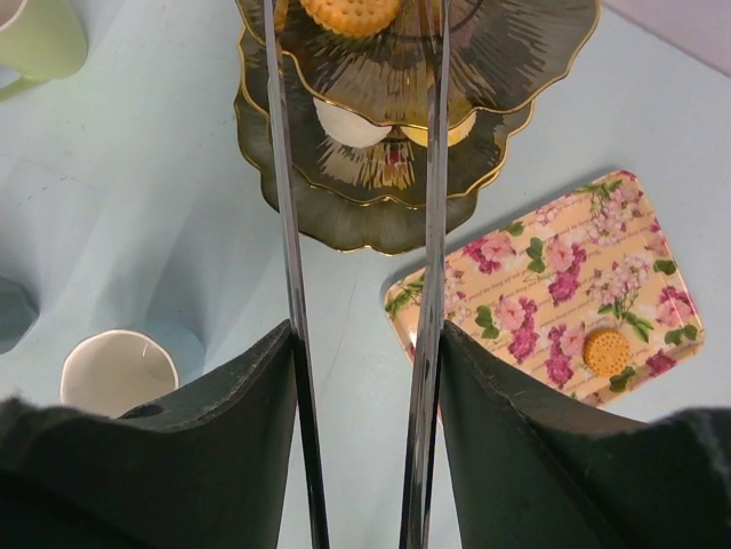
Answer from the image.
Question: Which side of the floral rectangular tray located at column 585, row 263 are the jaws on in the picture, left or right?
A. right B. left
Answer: B. left

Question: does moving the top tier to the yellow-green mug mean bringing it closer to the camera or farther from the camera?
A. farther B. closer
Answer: A. farther

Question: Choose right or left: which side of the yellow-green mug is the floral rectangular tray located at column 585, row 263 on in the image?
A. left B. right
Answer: B. right

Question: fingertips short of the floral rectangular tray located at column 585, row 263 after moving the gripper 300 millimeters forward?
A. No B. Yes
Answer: A. No

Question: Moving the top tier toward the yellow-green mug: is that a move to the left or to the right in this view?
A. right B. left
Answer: B. left

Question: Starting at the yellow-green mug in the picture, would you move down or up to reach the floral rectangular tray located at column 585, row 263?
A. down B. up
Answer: A. down

